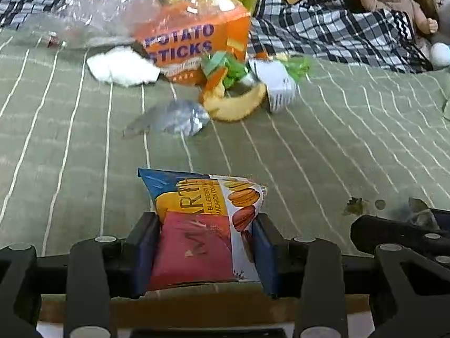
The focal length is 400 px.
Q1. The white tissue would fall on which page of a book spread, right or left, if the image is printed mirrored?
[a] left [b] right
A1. [b]

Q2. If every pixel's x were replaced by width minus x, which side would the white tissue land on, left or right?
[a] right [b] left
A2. [a]

